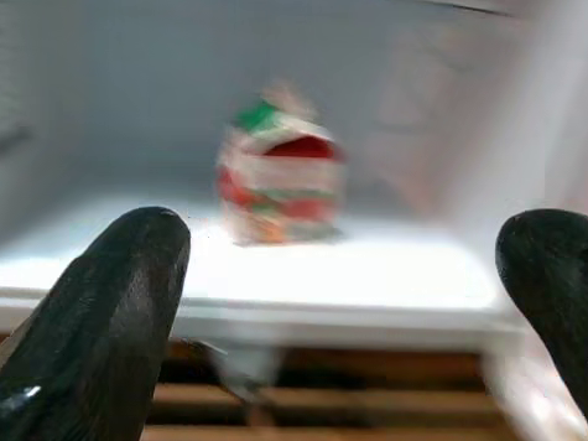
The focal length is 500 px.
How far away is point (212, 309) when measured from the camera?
0.328 metres

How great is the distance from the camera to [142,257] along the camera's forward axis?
0.077 metres

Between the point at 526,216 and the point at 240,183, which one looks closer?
the point at 526,216

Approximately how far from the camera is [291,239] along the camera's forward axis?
0.384 m

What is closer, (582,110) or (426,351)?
(582,110)

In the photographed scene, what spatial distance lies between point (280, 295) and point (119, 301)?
272 millimetres

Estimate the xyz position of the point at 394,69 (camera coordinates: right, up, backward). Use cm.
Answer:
(9.3, 13.9, -45.5)

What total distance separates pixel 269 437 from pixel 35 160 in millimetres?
264

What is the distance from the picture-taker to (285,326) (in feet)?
1.115

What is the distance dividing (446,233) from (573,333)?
35.5 centimetres

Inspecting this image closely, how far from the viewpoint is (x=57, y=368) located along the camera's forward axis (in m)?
0.058

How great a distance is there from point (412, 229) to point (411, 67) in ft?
0.495

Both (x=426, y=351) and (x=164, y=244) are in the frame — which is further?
(x=426, y=351)

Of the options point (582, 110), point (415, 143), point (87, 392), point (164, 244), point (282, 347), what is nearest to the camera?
point (87, 392)

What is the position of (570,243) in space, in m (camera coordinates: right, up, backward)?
(0.043, -0.004, -0.077)

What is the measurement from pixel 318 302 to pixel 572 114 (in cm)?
19.7

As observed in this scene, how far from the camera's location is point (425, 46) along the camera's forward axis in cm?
43.6

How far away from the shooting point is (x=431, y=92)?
0.463m

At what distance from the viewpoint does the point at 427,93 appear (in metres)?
0.465

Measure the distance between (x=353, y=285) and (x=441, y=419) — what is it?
0.336 feet

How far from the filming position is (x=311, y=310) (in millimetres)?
339

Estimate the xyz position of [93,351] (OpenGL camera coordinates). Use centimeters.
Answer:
(-2.4, -1.6, -6.2)

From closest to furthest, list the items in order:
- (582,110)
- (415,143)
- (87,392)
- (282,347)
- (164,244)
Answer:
(87,392) → (164,244) → (582,110) → (282,347) → (415,143)
